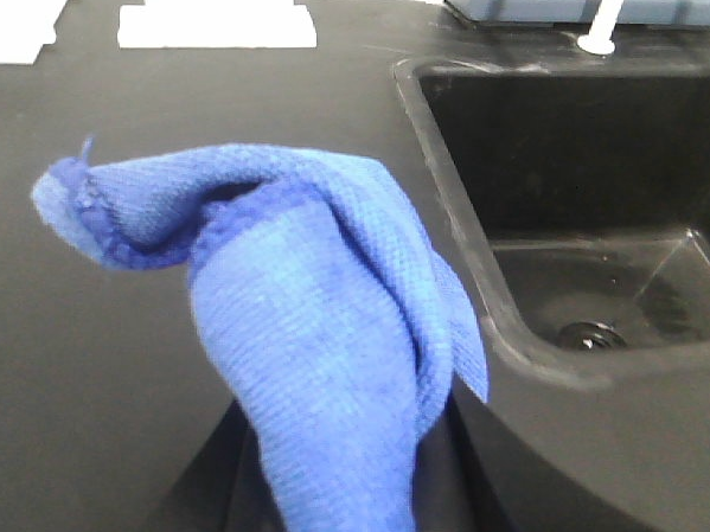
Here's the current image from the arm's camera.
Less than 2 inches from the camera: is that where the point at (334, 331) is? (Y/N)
N
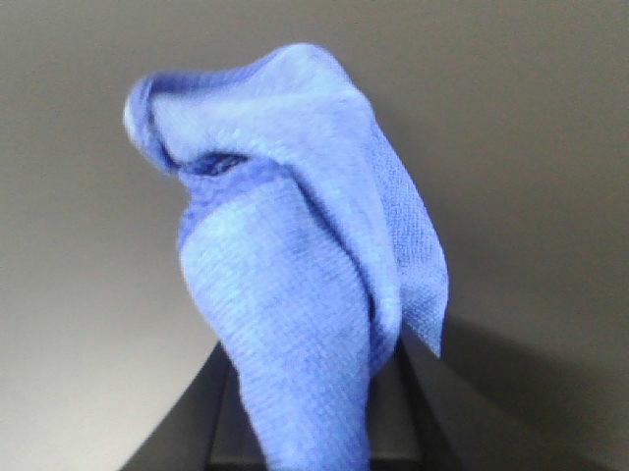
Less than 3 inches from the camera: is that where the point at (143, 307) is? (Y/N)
N
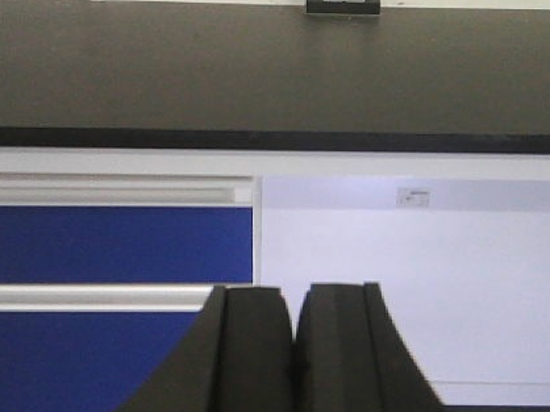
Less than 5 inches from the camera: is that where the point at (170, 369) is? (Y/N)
Y
